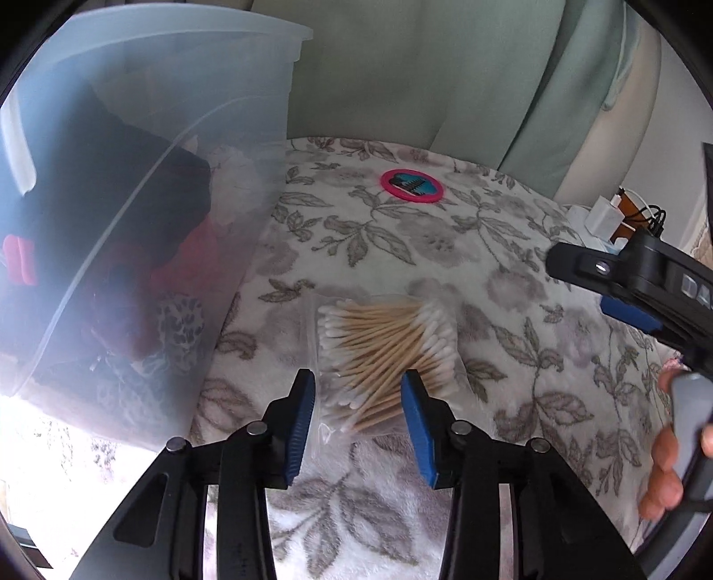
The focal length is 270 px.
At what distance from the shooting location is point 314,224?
0.733 feet

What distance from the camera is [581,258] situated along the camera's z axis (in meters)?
0.09

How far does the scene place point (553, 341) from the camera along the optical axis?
17.1cm

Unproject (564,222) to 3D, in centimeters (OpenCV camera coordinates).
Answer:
(30.9, -12.4, 30.3)

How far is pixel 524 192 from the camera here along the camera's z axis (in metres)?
0.33

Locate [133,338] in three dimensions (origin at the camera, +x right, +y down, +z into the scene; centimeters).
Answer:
(-7.7, 1.1, 7.2)

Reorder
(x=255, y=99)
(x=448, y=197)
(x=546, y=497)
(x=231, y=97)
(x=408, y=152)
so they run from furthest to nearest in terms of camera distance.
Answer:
(x=408, y=152)
(x=448, y=197)
(x=255, y=99)
(x=231, y=97)
(x=546, y=497)

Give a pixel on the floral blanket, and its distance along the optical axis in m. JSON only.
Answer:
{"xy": [512, 249], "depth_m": 0.233}

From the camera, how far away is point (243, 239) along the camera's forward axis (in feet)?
0.57

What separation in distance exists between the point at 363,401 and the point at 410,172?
0.916 feet

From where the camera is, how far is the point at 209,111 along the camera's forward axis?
78 mm

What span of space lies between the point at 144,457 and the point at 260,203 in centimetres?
19.2

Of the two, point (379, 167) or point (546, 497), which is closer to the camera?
point (546, 497)

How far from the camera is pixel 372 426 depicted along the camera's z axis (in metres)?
0.12

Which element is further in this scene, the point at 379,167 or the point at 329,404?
the point at 379,167

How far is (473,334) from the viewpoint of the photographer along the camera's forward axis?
0.554ft

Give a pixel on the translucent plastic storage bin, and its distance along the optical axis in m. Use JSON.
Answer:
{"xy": [147, 188], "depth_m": 0.063}

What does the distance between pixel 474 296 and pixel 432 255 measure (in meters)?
0.05

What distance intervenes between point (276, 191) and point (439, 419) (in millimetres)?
228
